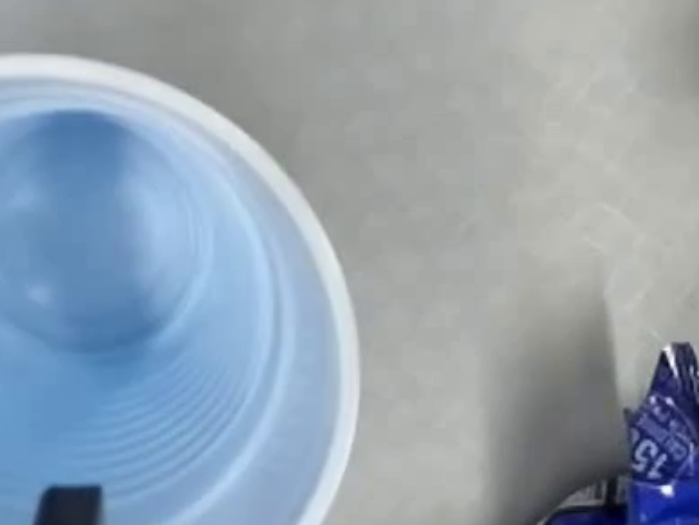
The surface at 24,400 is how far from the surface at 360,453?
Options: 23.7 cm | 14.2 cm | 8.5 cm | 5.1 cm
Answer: 8.5 cm
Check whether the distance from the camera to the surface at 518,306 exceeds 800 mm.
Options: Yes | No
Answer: No
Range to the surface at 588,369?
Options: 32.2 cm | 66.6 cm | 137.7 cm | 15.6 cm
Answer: 32.2 cm
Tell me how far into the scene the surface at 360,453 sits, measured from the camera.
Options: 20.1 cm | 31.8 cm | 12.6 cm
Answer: 31.8 cm
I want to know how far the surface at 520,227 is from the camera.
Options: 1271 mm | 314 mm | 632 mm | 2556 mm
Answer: 314 mm
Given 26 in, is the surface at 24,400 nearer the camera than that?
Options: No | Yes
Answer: Yes
